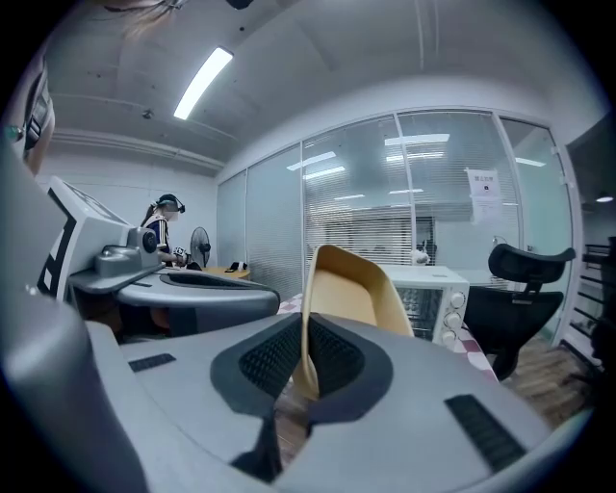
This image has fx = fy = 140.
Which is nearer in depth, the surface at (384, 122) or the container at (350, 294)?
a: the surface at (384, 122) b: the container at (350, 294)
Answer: b
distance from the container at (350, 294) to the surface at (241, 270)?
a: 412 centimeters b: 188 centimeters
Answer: b
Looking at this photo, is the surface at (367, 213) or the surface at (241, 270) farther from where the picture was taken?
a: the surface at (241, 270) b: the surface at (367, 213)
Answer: a
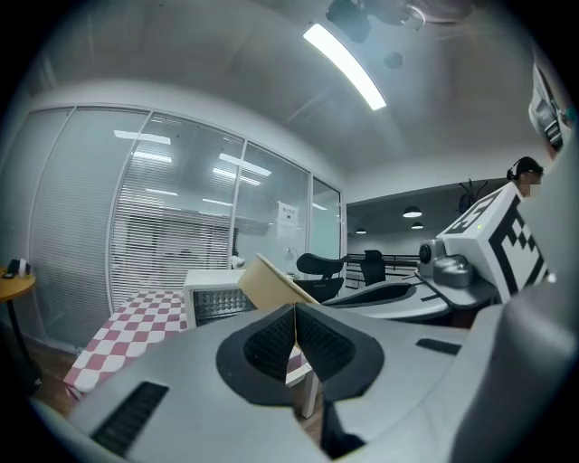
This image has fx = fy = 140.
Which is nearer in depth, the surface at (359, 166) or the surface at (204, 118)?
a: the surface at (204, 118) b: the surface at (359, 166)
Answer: a
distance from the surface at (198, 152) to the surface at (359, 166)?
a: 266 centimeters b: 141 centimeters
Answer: a
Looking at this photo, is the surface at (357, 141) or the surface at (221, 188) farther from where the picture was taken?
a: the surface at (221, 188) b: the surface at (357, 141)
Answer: b
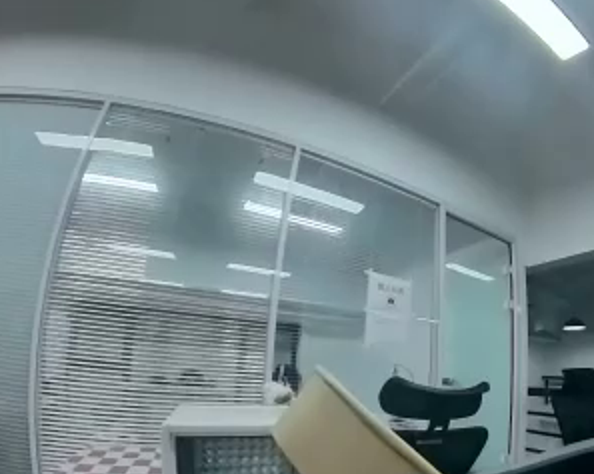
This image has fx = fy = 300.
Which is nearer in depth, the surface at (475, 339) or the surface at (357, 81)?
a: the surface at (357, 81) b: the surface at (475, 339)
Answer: b
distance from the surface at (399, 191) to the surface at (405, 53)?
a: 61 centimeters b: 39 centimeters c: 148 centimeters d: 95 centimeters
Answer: d
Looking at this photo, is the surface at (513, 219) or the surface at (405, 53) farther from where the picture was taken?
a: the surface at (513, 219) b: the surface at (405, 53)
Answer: a
